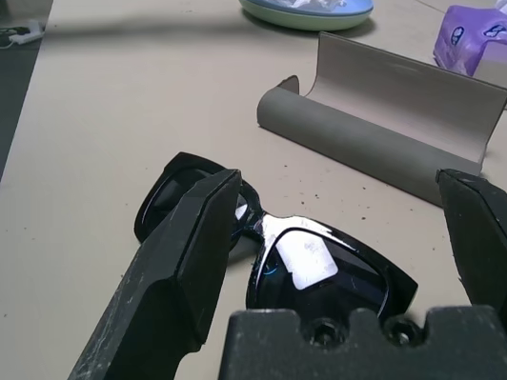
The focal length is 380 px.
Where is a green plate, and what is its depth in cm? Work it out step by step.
Location: (303, 18)
Opposite edges: (244, 9), (359, 24)
Apparent size = √((359 − 244)² + (24 − 9)²) = 116 px
True size ≈ 14.8 cm
Depth = focal length × true size ÷ apparent size = 380 × 14.8 ÷ 116 = 48.5 cm
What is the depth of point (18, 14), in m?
2.276
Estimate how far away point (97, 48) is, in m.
0.345
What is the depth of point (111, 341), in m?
0.064
